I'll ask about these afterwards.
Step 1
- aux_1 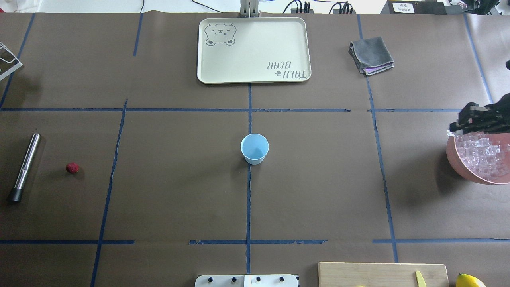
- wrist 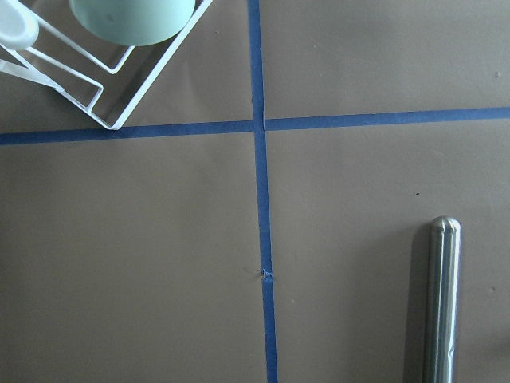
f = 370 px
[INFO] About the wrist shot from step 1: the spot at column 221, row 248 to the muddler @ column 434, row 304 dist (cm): 19
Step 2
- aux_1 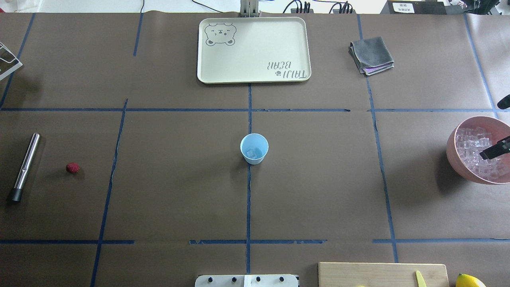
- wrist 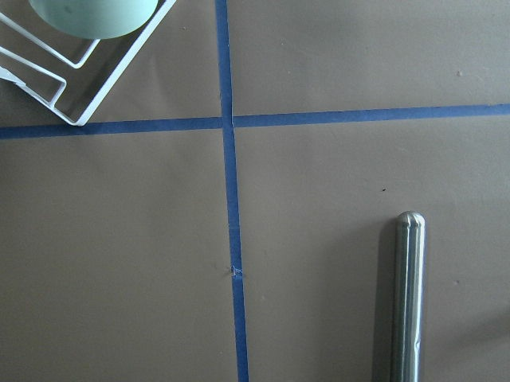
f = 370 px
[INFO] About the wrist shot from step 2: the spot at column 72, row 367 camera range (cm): 33
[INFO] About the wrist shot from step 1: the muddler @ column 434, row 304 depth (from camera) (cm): 32
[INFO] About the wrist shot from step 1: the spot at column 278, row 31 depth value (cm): 31
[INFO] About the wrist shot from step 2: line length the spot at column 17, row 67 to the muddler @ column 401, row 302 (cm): 38
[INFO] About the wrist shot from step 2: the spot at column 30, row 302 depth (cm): 32
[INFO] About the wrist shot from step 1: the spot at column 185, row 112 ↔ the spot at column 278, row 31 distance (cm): 10
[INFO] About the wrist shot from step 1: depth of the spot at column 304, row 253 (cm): 33
